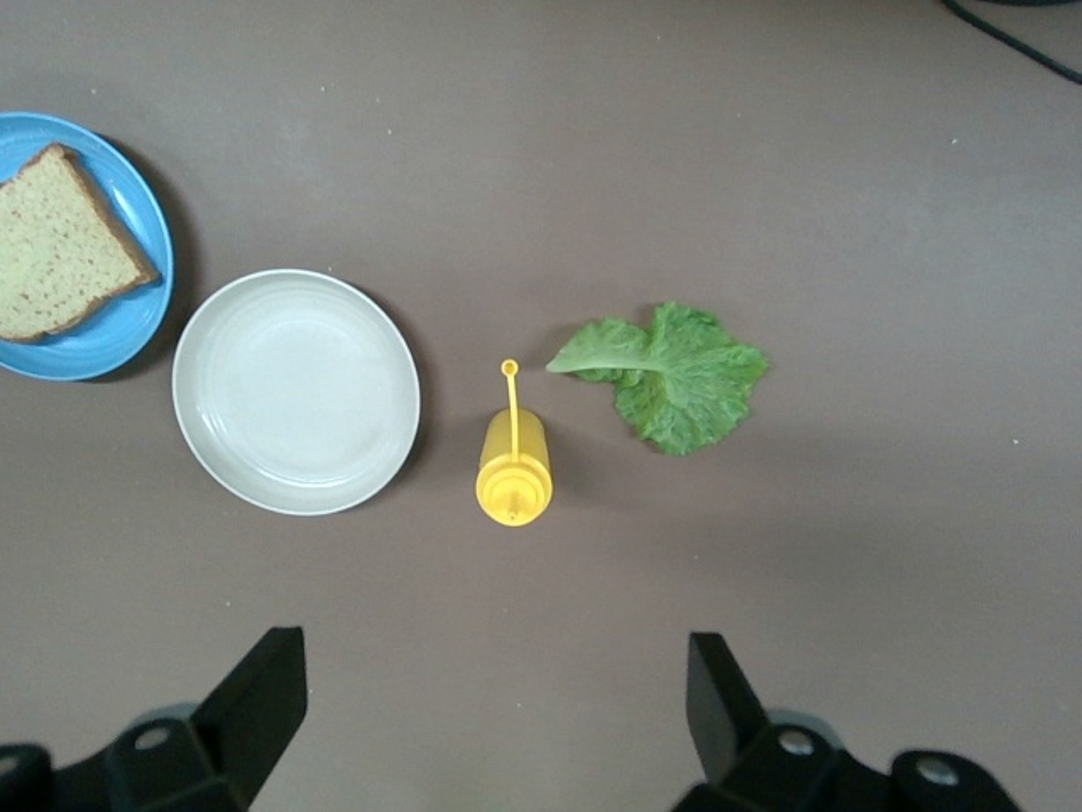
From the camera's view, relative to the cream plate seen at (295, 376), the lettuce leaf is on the right.
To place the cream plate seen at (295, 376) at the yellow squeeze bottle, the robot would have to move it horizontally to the right in the image.
